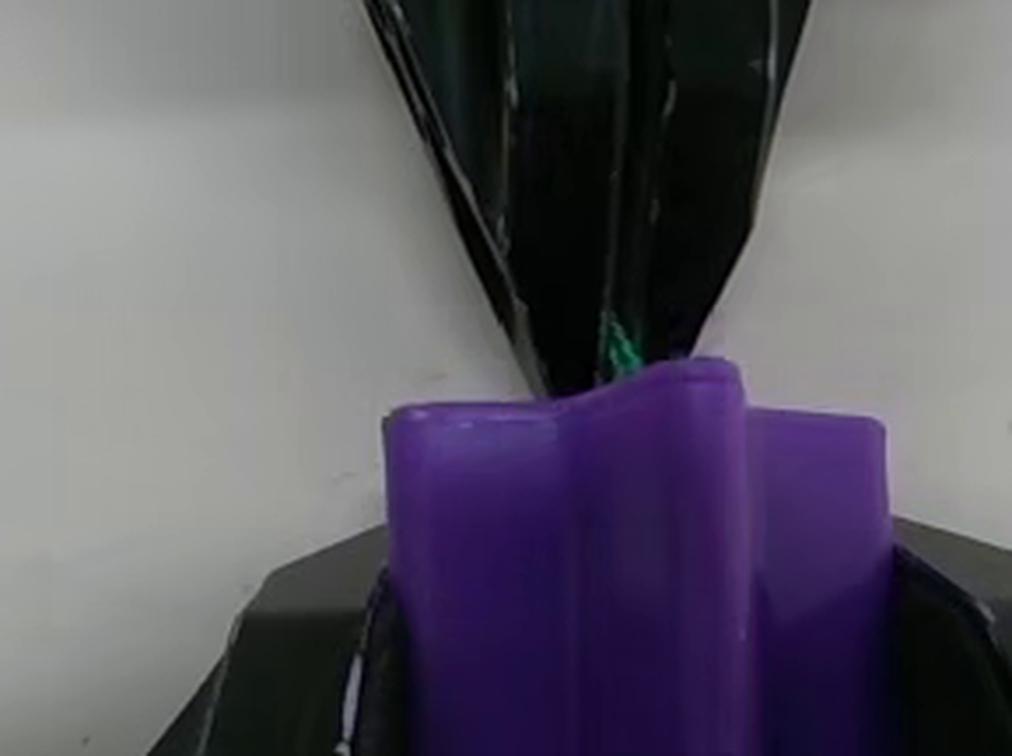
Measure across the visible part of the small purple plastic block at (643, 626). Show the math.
True size ≈ 2.8 cm
Endpoints: (411, 640), (883, 613)
Size in pixels = √((883 - 411)² + (640 - 613)²) = 473 px
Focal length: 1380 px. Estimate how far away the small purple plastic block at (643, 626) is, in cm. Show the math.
Depth = focal length · true size / size in pixels = 1380 · 2.8 / 473 = 8.2 cm
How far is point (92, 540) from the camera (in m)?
0.10
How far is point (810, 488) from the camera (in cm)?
8.3
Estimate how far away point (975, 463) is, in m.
0.11
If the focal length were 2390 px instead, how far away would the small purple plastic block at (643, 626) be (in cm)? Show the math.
Depth = focal length · true size / size in pixels = 2390 · 2.8 / 473 = 14.1 cm
